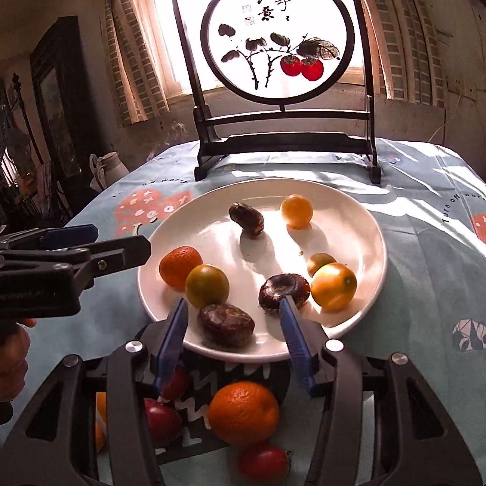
From the camera's view, which of the two is not the rightmost: the mandarin at [180, 266] or the small orange fruit at [297, 210]? the mandarin
Would it be false to say the mandarin at [180, 266] is to the right of the small orange fruit at [297, 210] from the camera's view? yes
If the gripper traveled in a straight line from the camera to each object, which trip would be shorter, the yellow fruit at [334, 286] or the small orange fruit at [297, 210]? the yellow fruit
A caption banner slides in from one edge of the photo. From which edge, top or bottom, must it come to cover the dark wrinkled fruit at [226, 324] before the small orange fruit at [297, 210]? bottom
Ranked by vertical place in the image, with rank 1 nearest the top edge, which of the yellow fruit at [334, 286] or the small orange fruit at [297, 210] has the higher-numbered rank? the yellow fruit
